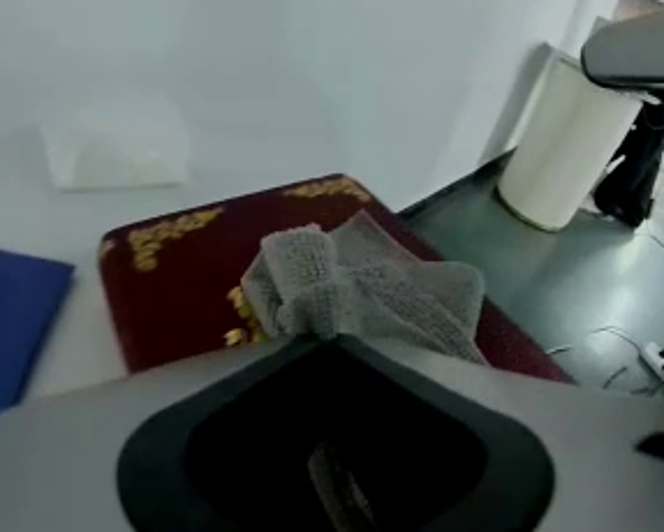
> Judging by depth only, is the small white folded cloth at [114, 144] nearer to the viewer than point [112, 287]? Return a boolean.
false
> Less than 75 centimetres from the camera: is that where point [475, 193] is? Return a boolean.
false
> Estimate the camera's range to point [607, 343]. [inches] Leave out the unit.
47.6
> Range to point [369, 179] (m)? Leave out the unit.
0.921
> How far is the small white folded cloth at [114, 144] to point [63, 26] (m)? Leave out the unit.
0.209
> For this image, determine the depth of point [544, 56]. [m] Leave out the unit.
1.341
